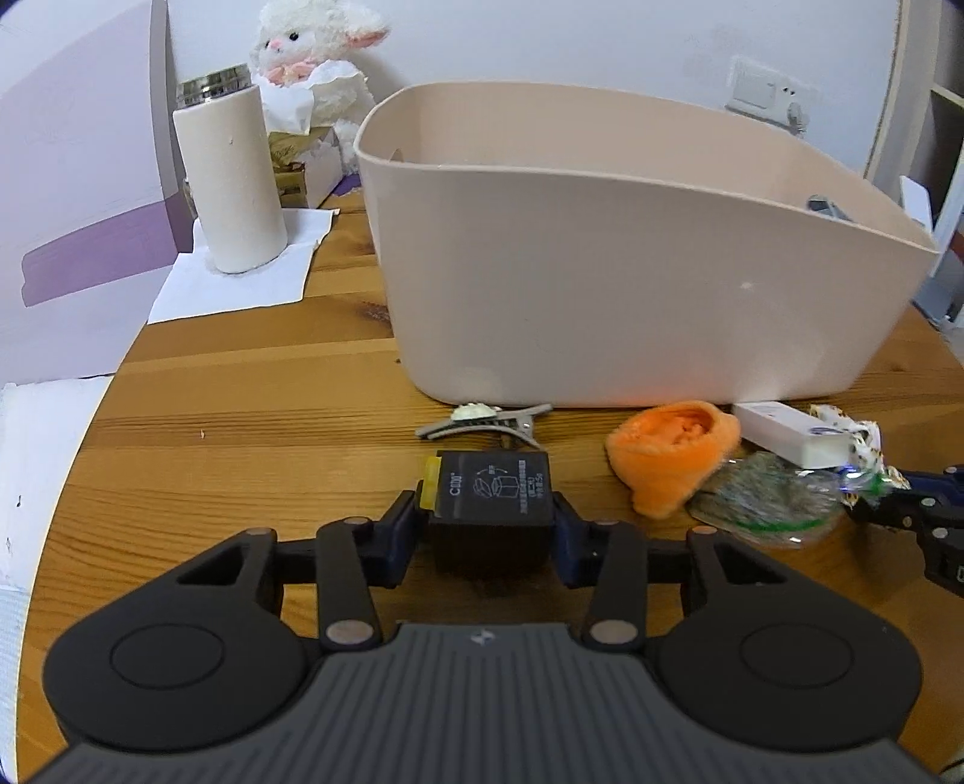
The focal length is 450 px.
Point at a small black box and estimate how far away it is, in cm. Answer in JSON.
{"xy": [490, 526], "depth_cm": 12.5}
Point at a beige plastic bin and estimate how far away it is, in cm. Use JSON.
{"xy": [573, 246], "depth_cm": 13.2}
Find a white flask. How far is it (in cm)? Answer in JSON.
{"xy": [219, 120], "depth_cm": 21.2}
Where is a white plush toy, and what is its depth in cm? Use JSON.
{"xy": [306, 39], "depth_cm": 33.0}
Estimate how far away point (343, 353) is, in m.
0.237
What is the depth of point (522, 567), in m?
0.143
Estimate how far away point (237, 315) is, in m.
0.263
